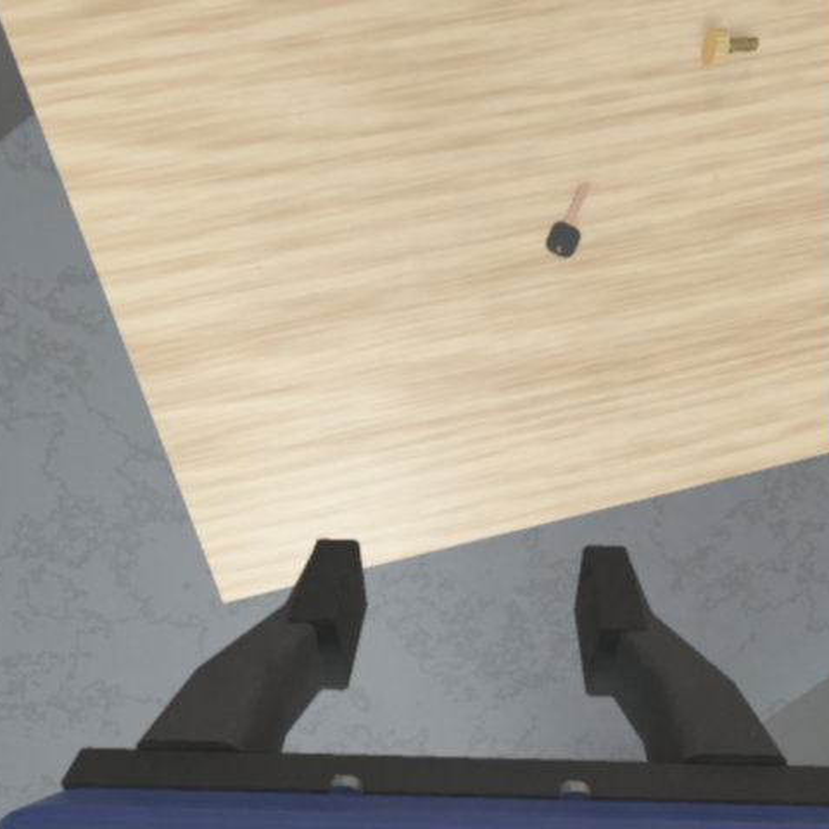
distance, fingertips to the key	28.5 centimeters
the bolt lateral displacement from the gripper axis	right by 13.7 centimeters
the spot at pixel (64, 296) or the spot at pixel (287, 423) nearest fingertips	the spot at pixel (287, 423)
the bolt vertical offset from gripper line, end-effector frame	up by 11.0 centimeters
